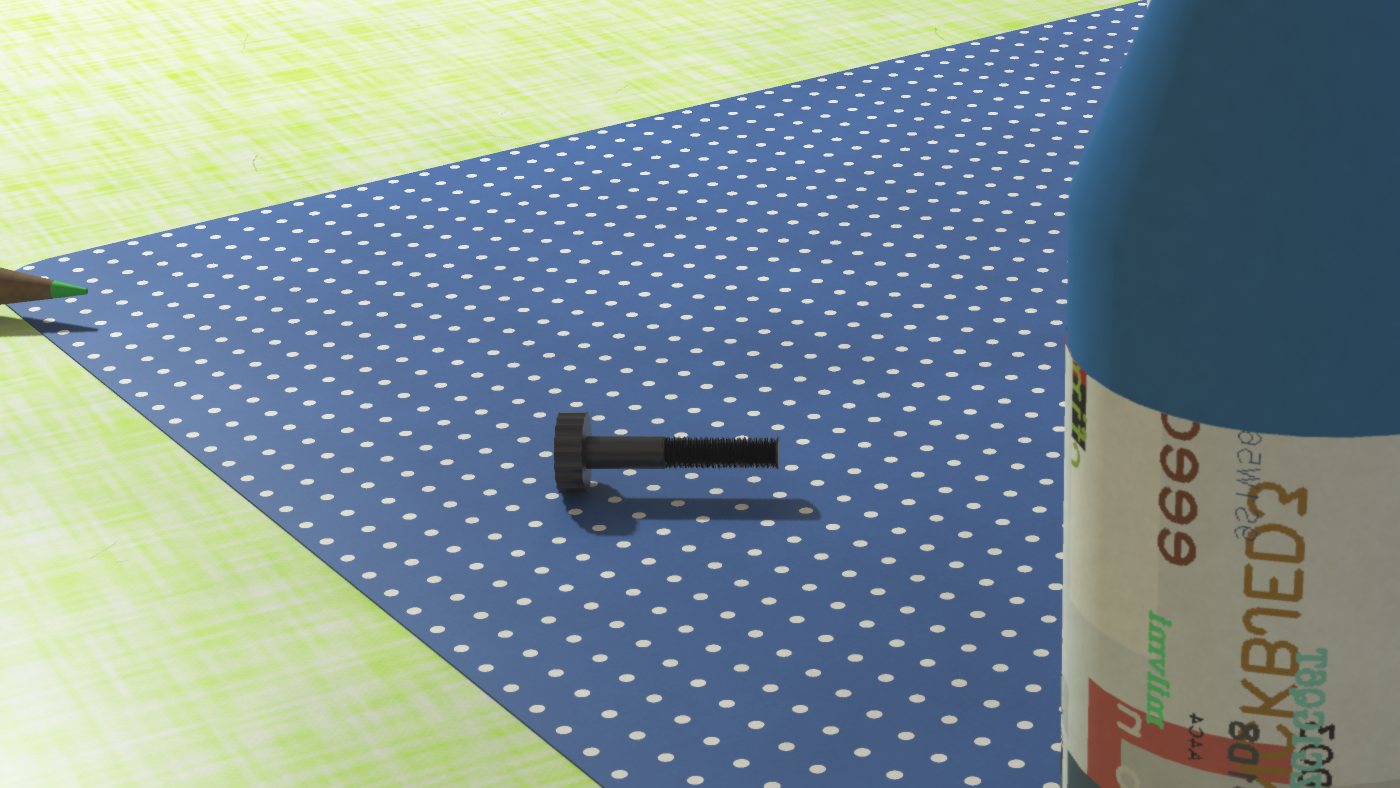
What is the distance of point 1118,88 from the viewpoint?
0.31 meters

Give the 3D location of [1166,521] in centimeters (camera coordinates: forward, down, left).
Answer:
(30.6, 1.3, -4.8)

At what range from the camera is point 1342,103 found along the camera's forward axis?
0.29m

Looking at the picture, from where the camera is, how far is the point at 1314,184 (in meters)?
0.29

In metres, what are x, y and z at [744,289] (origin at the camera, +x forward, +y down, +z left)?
(0.608, -0.022, -0.009)

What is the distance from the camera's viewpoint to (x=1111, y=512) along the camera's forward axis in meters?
0.31

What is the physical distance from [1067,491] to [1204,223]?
0.141 ft

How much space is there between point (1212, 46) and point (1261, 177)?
0.047 ft

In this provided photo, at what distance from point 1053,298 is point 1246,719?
0.959ft

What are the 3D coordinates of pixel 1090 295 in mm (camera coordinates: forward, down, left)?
(308, -10, -41)

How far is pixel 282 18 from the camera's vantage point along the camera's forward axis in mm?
809

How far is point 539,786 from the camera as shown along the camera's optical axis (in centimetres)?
43.0

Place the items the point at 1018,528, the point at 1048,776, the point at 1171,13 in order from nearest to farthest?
the point at 1171,13, the point at 1048,776, the point at 1018,528

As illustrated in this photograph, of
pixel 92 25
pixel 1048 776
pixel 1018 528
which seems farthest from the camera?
pixel 92 25

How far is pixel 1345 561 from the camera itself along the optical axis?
300 mm

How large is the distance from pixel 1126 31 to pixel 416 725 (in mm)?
381

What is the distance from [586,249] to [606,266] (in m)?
0.01

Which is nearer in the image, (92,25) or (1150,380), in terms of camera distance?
(1150,380)

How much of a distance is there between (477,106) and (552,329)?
152 millimetres

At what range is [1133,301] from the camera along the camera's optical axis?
30.1 centimetres

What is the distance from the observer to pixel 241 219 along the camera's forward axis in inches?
25.93

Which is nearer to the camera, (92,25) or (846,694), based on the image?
(846,694)
